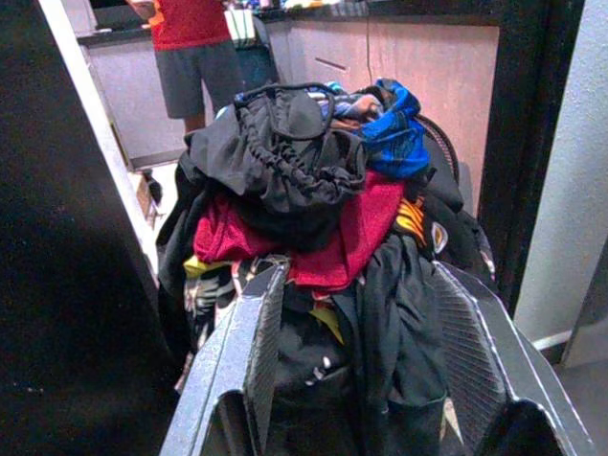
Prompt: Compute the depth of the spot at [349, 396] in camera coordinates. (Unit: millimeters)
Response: 393 millimeters

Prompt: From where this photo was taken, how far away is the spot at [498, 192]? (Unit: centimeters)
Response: 77.6 centimeters

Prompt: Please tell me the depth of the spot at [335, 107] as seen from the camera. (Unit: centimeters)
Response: 39.8 centimeters

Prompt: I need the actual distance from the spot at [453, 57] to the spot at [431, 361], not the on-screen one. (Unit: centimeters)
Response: 80.1 centimeters

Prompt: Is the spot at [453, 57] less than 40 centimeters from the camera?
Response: nope

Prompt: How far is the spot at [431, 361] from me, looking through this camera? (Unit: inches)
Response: 13.8 inches

